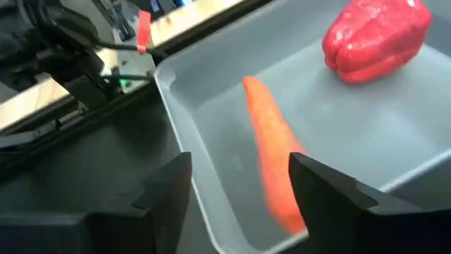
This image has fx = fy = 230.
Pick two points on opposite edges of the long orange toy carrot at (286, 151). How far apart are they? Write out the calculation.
True span: about 4.0 cm
Endpoints: (258, 157), (303, 149)
Span in pixels = sqrt((303 - 258)^2 + (157 - 149)^2) = 46 px
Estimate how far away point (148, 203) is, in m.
0.062
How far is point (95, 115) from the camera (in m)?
0.310
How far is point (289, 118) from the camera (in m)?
0.227
